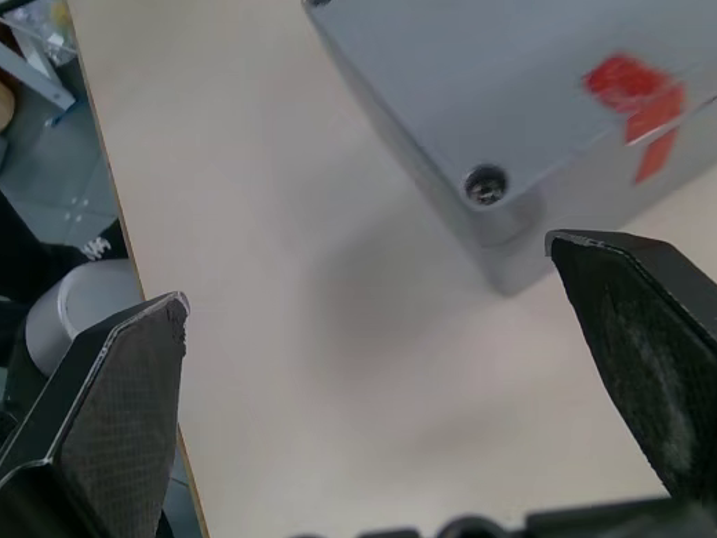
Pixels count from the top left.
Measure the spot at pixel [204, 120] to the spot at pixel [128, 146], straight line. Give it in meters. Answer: 0.032 meters.
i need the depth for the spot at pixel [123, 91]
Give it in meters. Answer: 0.206 meters.
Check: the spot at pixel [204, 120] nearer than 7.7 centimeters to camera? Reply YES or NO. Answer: NO.
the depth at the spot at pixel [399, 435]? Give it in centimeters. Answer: 13.4 centimeters.
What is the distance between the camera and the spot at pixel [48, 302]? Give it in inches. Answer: 13.8 inches.
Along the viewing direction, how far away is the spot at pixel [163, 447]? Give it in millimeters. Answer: 84 millimeters.
